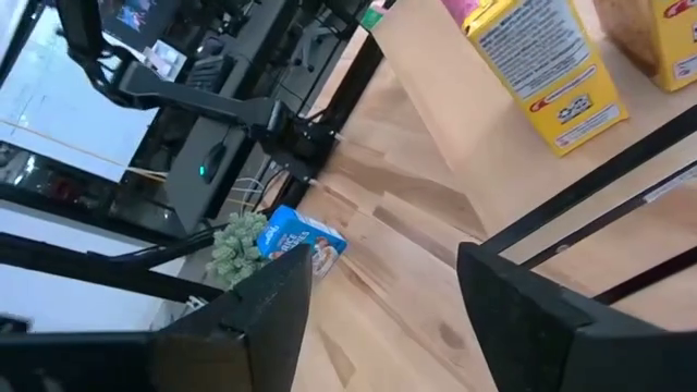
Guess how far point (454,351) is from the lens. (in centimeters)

Approximately 38.6 cm.

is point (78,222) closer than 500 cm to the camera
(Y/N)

Y

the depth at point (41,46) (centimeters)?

That's 274.5 cm.

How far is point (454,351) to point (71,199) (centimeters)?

390.2 cm or so.

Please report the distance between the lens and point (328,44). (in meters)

It's about 3.472 m away.

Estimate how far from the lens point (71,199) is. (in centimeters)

Estimated at 319.2 cm.

